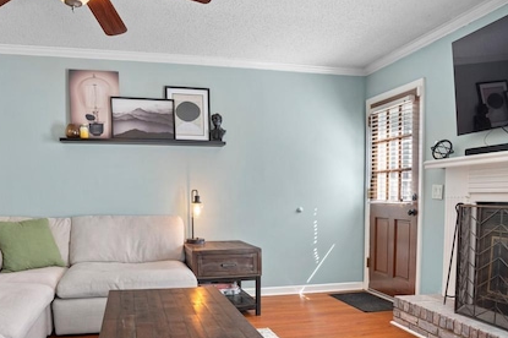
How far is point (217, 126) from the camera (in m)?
3.639
